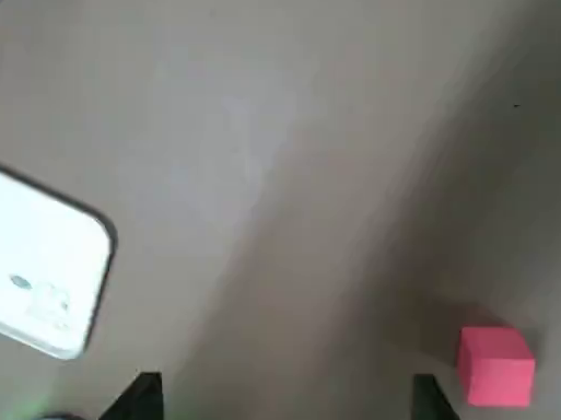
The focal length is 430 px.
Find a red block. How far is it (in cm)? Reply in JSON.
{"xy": [497, 362], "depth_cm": 42.5}
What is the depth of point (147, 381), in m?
0.132
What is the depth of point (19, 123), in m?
0.456
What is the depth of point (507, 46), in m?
0.368
